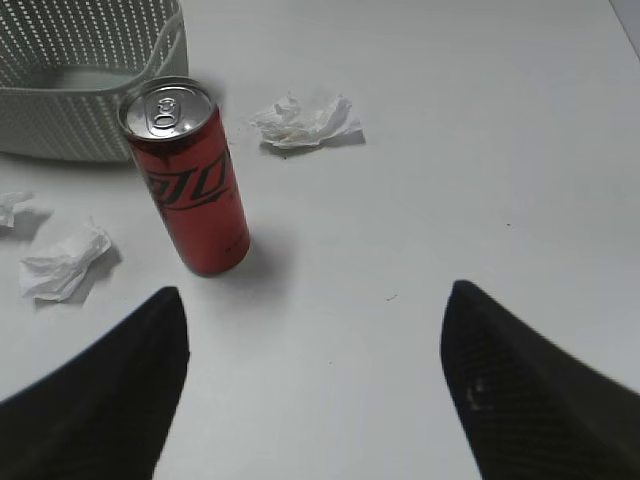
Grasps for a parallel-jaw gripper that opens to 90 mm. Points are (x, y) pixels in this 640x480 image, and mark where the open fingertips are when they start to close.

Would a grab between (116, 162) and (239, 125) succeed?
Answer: Yes

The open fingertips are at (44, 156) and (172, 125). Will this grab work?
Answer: No

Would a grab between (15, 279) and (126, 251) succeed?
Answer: Yes

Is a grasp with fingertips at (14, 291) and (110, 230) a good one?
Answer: Yes

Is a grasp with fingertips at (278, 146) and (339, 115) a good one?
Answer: No

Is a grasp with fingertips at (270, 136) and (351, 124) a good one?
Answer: No

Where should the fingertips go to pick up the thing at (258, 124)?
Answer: [[310, 160], [312, 103]]

